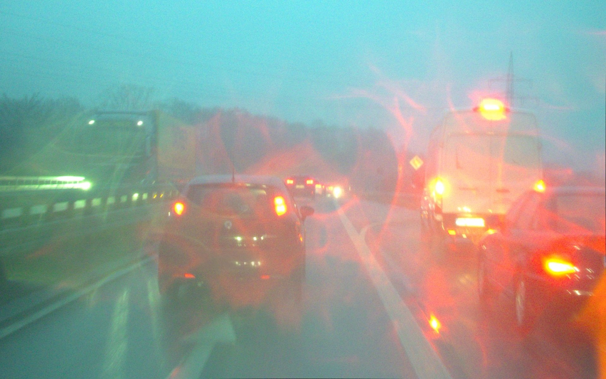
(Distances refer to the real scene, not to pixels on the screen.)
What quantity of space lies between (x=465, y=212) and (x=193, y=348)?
8.85m

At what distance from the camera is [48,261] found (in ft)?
43.5

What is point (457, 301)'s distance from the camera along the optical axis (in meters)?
18.9

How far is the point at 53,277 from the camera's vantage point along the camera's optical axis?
12782 millimetres

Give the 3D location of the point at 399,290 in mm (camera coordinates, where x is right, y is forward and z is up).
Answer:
(1236, 13524, -1305)

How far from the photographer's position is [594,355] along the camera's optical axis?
8.80 meters

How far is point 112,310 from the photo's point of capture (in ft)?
35.5

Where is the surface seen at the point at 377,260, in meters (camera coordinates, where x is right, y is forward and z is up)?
(1.29, 18.28, -1.25)

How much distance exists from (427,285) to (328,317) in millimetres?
8323

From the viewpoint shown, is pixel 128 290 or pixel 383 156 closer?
pixel 128 290

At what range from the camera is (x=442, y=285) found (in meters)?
18.9

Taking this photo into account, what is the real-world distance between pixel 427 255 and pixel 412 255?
10.2 inches

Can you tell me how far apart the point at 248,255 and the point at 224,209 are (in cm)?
54

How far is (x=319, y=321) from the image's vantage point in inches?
430

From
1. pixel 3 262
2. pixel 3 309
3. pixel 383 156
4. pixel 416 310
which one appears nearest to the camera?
pixel 3 309

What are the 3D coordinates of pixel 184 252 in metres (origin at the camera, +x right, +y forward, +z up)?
(-1.20, 11.17, -0.68)

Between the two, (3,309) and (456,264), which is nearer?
(3,309)

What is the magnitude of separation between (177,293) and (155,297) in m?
0.23

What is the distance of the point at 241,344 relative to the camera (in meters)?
11.0

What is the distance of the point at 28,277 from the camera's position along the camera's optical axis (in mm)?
12550

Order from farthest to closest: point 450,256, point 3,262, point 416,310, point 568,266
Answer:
1. point 450,256
2. point 3,262
3. point 416,310
4. point 568,266

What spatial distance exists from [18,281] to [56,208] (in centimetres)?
456

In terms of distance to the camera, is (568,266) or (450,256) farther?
(450,256)
